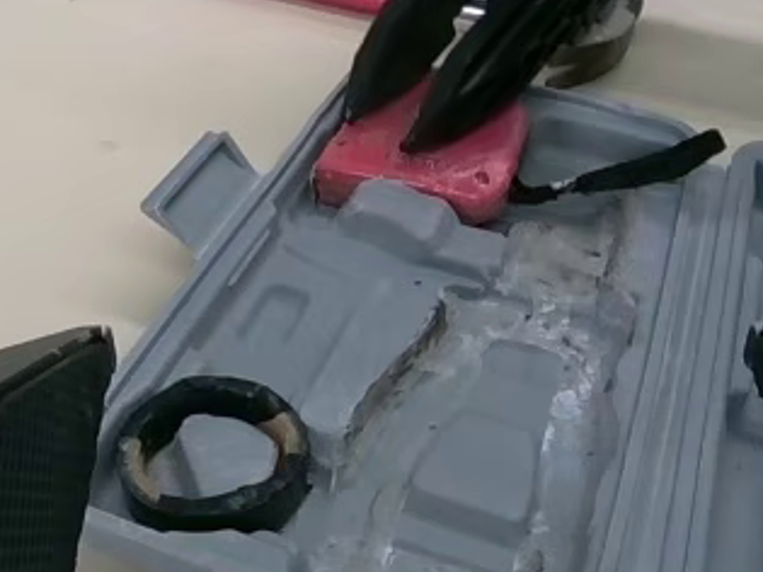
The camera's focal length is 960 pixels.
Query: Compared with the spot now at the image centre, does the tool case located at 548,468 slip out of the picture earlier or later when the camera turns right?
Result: Later
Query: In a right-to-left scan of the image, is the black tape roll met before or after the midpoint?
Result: After
